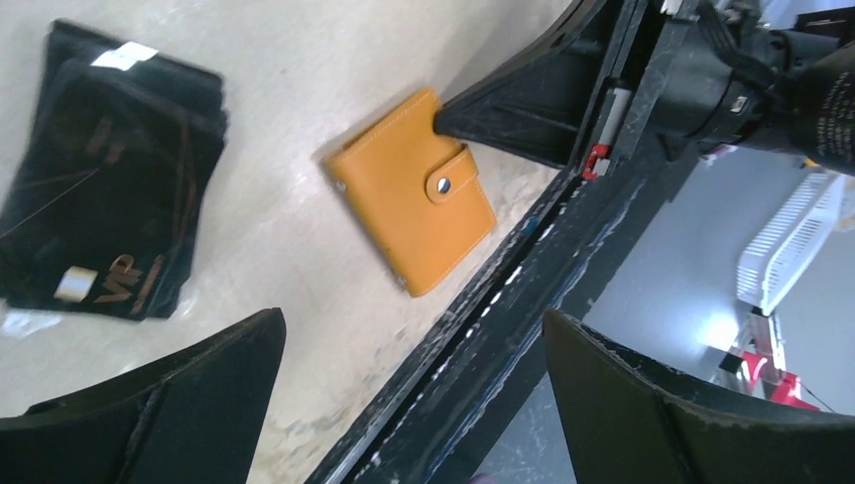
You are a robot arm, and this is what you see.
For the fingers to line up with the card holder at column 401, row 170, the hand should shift 1.0cm to the left.
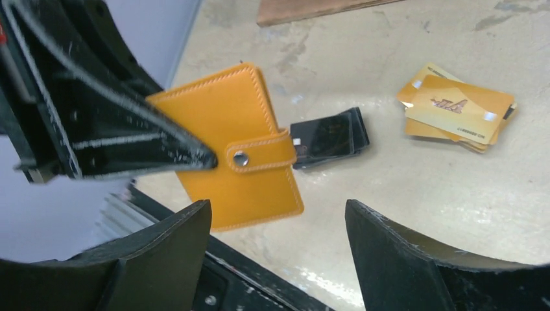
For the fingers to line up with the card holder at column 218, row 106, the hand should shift 3.4cm to the left.
